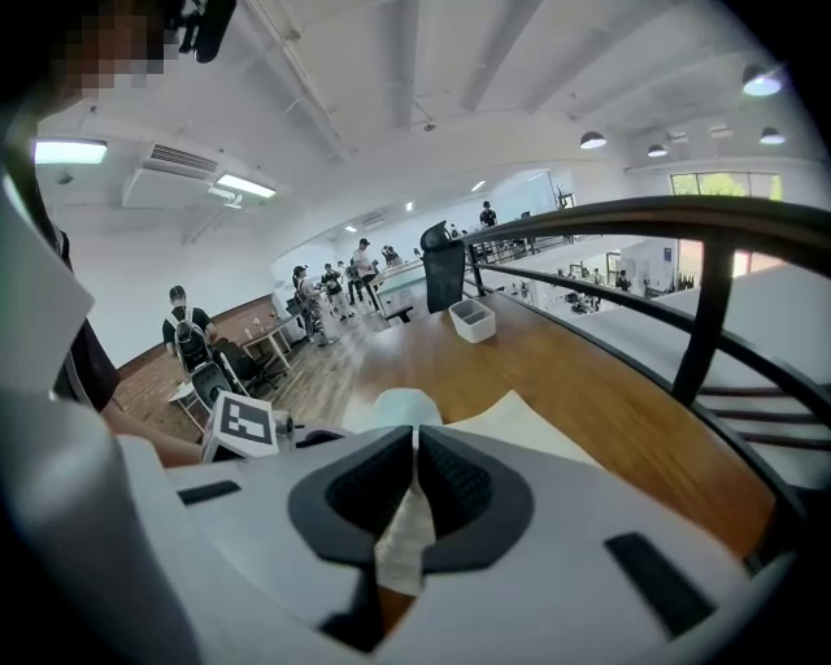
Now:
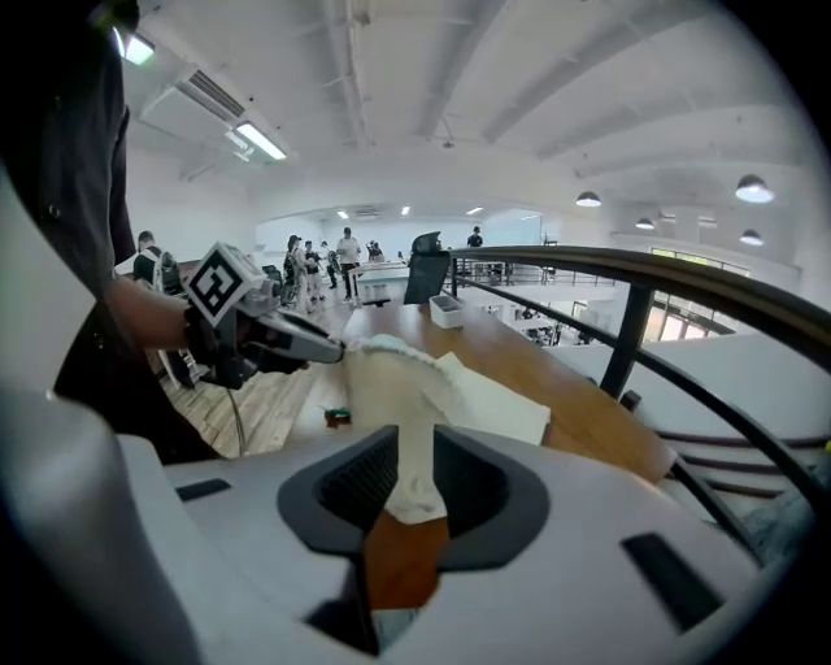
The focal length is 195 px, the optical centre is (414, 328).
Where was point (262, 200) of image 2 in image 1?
[269, 239]
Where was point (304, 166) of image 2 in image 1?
[298, 195]
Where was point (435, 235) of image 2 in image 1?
[441, 226]
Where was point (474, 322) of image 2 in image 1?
[509, 324]
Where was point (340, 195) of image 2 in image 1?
[342, 211]
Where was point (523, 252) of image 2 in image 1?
[548, 222]
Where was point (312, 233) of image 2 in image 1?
[327, 255]
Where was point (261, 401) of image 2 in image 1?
hidden
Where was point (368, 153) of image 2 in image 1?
[353, 163]
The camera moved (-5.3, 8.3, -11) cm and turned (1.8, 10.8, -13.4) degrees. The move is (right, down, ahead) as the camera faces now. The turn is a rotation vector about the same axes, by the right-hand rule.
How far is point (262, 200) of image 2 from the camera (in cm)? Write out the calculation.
In image 1: (269, 239)
Lens distortion: too large to triangulate
Depth by eye ≈ 321.3 cm
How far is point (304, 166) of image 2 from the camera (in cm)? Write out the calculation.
In image 1: (298, 195)
Lens distortion: too large to triangulate
Depth by eye ≈ 306.0 cm
